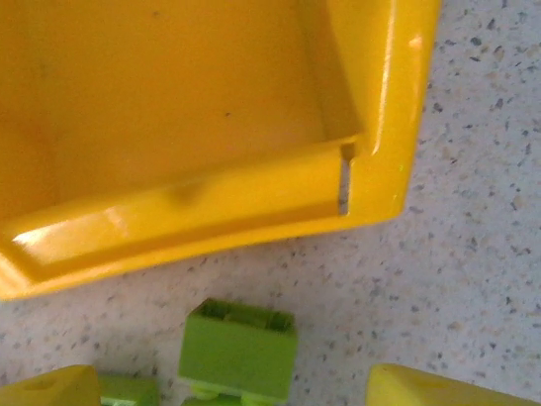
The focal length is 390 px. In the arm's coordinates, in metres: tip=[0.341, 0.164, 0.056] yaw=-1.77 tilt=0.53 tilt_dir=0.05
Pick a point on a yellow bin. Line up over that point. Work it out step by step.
Yellow bin: at (96, 139)
Where the gripper would land: (238, 369)
Gap right in the picture ≈ -0.055 m
Gap up in the picture ≈ 0.076 m
Picture right, in the arm's axes = (cos(yaw), sin(yaw)) = (cos(-1.77), sin(-1.77)) = (-0.198, -0.980)
Picture up, in the arm's axes = (-sin(yaw), cos(yaw)) = (0.980, -0.198)
Move = gap right × picture right + gap up × picture up = -0.055 × (-0.198, -0.980) + 0.076 × (0.980, -0.198) = (0.085, 0.039) m
Target = tip + move = (0.341, 0.164) + (0.085, 0.039) = (0.426, 0.203) m
Length of the move = √(0.085² + 0.039²) = 0.094 m
Already lined up (within 0.02 m)? 0.094 ≥ 0.02, so no
